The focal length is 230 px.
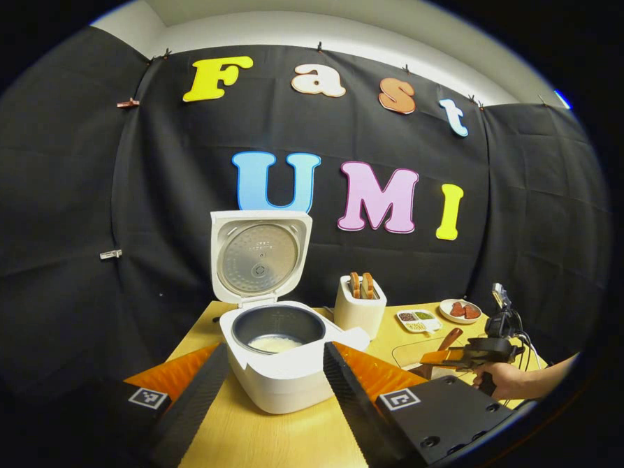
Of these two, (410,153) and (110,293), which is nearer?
(110,293)

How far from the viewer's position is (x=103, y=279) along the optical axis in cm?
54.3

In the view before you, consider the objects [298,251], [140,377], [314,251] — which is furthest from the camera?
[314,251]

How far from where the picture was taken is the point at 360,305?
58.0 cm

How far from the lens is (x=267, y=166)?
0.771m

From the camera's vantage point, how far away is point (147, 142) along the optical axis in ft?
2.103

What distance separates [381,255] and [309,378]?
704 millimetres

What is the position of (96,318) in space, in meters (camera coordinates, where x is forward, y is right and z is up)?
(0.470, -0.777, -0.353)

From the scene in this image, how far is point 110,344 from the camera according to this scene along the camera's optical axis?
0.506 meters

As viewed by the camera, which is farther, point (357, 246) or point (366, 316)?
point (357, 246)

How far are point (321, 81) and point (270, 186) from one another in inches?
23.33

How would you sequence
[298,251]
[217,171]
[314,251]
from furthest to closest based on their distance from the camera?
[314,251]
[217,171]
[298,251]

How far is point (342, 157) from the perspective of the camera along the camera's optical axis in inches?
32.32

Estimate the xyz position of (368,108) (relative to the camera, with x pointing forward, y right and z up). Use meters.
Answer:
(0.814, 0.271, 0.615)

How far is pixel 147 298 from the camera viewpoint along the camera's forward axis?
0.714 metres

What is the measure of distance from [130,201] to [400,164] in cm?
111.8

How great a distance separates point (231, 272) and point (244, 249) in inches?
2.65

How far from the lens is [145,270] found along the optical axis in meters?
0.707

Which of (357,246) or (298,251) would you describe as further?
(357,246)

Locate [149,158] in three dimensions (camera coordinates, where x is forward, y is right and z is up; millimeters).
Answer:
(656, -614, 350)

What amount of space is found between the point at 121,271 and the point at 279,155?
820mm

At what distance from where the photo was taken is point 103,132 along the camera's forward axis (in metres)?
0.472

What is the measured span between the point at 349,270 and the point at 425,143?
0.753 metres
